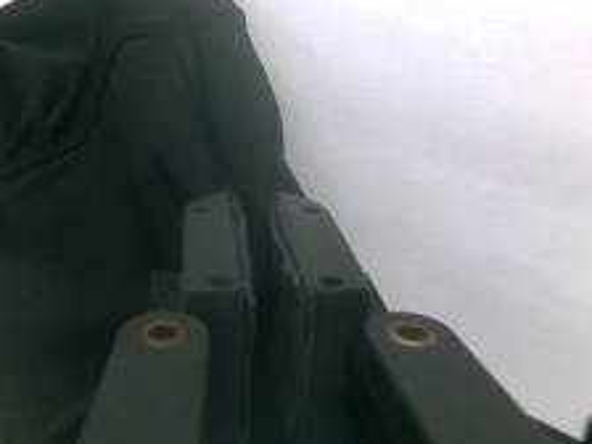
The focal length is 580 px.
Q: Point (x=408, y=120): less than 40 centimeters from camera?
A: Yes.
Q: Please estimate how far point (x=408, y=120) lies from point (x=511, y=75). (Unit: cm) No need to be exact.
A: 4 centimeters.
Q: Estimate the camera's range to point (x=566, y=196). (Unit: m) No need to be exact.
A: 0.18 meters.
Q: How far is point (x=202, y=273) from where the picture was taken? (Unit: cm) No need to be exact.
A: 8 centimeters.
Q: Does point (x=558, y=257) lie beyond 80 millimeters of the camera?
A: Yes.
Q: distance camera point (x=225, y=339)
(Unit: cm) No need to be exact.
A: 8 centimeters.
